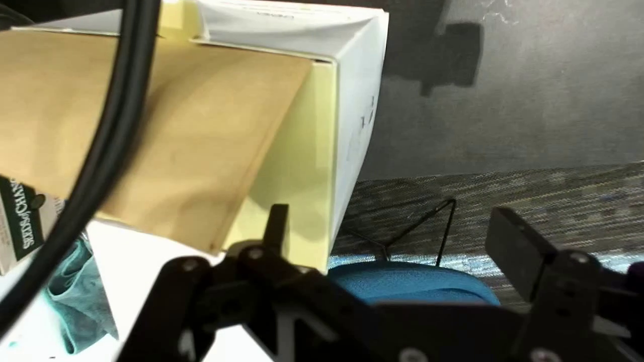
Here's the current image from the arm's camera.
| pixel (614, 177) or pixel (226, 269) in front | pixel (226, 269) |
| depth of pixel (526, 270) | 13.2 centimeters |
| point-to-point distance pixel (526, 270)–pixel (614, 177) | 135.2 centimeters |
